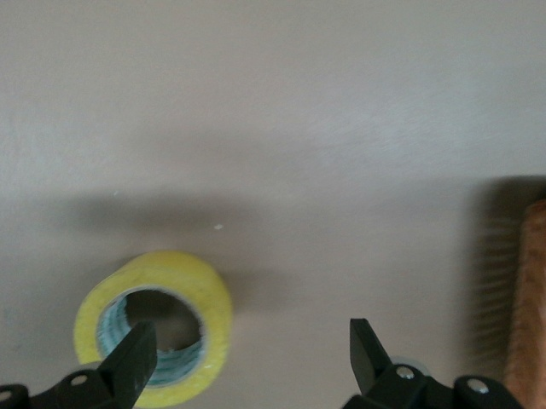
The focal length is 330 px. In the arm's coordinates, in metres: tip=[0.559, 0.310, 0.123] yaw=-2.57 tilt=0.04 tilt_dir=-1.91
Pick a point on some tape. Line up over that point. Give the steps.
Tape: at (184, 372)
Going straight down, the gripper lands at: (256, 262)
Gap right in the picture ≈ -0.055 m
Gap up in the picture ≈ -0.075 m
Picture right, in the arm's axes = (cos(yaw), sin(yaw)) = (cos(-2.57), sin(-2.57)) = (-0.841, -0.541)
Picture up, in the arm's axes = (-sin(yaw), cos(yaw)) = (0.541, -0.841)
Move = gap right × picture right + gap up × picture up = -0.055 × (-0.841, -0.541) + (-0.075) × (0.541, -0.841) = (0.006, 0.093) m
New position = tip + move = (0.559, 0.310) + (0.006, 0.093) = (0.565, 0.403) m
Length of the move = √(0.006² + 0.093²) = 0.093 m
Already lined up (within 0.02 m)? 0.093 ≥ 0.02, so no
